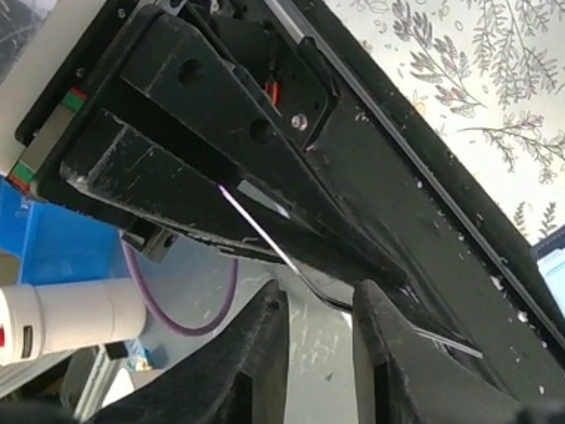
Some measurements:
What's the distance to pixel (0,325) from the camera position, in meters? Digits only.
0.715

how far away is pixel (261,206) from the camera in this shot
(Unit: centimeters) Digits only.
20.4

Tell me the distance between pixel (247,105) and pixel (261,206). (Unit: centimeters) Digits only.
3.3

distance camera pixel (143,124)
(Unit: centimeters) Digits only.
18.3

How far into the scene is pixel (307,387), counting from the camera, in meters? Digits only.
0.541

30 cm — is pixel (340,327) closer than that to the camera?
no

